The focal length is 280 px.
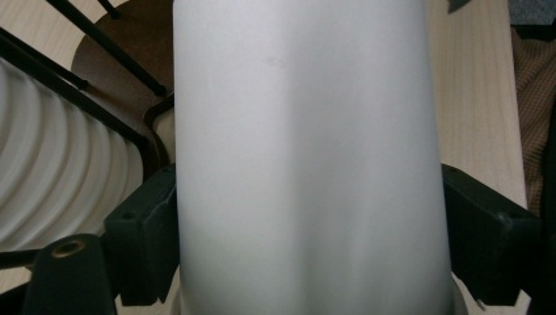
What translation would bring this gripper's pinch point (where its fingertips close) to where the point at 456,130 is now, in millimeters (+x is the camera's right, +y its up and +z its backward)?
(88, 21, -43)

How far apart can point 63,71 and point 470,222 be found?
232 mm

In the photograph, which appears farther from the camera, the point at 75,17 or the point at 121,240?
the point at 75,17

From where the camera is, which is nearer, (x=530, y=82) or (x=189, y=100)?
(x=189, y=100)

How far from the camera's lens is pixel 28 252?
0.376 feet

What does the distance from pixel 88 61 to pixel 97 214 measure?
0.133 m

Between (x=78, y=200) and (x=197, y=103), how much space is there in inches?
4.20

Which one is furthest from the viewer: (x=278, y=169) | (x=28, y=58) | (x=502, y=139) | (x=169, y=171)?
(x=502, y=139)

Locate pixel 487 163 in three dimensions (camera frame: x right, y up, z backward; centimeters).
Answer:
(11.0, -0.3, -14.7)

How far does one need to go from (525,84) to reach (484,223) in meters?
0.217

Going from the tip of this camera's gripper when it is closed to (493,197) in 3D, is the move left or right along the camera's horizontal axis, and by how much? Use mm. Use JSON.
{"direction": "right", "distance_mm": 40}

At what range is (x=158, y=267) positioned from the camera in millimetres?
68

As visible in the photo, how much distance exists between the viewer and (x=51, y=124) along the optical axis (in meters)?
0.116

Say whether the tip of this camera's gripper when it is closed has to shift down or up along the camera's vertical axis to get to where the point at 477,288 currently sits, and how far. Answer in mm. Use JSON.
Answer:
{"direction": "down", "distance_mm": 23}

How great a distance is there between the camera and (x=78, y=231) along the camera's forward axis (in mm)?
135

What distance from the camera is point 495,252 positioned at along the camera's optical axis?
5.9 cm

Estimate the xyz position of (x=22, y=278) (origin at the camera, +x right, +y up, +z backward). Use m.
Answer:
(-0.157, -0.075, -0.174)

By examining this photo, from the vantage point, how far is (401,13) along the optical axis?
5.6cm

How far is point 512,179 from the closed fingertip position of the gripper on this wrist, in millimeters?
114

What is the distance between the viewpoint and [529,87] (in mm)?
212

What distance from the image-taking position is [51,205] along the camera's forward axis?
0.388 ft

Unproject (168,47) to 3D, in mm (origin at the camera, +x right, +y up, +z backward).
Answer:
(-78, 78, -202)

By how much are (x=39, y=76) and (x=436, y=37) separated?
0.687 ft

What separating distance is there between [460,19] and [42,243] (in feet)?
0.849

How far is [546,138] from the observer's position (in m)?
0.209

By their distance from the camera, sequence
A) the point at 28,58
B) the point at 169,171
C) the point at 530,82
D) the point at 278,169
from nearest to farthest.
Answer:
the point at 278,169
the point at 169,171
the point at 28,58
the point at 530,82
